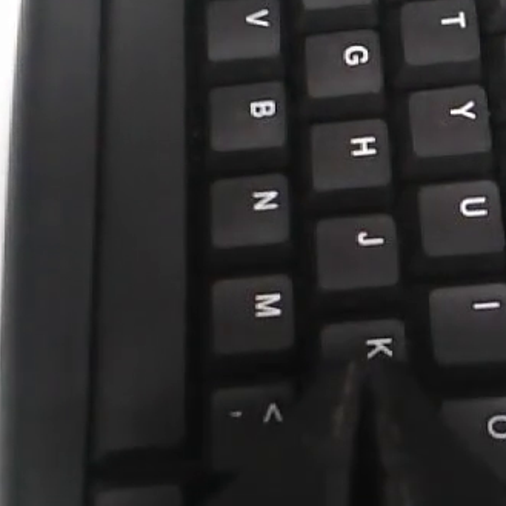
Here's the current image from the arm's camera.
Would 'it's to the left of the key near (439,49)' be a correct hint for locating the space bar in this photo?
yes
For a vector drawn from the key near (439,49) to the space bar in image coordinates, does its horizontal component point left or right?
left
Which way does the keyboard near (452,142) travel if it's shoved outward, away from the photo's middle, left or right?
right
